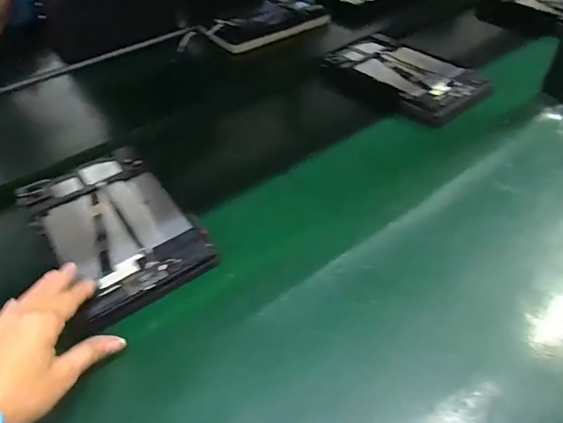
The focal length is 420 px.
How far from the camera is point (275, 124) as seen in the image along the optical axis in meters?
1.064

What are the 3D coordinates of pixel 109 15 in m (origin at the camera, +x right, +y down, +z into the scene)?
(-0.358, -0.406, 0.862)

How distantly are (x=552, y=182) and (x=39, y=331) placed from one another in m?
0.558

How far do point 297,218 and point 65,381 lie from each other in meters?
0.288

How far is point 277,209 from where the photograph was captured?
1.674 feet

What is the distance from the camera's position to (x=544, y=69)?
613 mm

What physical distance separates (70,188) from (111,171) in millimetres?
53

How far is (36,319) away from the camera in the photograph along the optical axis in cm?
31.2

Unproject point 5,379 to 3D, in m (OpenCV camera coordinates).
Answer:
(-0.191, 0.116, 0.288)

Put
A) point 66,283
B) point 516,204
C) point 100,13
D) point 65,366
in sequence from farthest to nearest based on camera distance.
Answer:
point 100,13 > point 516,204 > point 66,283 > point 65,366

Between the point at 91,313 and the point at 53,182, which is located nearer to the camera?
the point at 91,313

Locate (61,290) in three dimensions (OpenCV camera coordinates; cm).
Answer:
(-19.2, 6.9, 36.3)

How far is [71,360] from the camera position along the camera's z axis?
328 millimetres

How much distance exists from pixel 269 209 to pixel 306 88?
0.589m

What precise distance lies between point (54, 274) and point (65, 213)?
12.2 cm

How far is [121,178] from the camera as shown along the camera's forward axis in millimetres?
530

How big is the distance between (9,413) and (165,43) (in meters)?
0.765

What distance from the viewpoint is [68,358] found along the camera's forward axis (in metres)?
0.327

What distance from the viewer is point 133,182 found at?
526mm

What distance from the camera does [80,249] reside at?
1.457 ft

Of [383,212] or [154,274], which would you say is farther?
[383,212]

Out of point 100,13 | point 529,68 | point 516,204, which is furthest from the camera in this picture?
point 100,13

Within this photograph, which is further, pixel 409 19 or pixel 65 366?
pixel 409 19
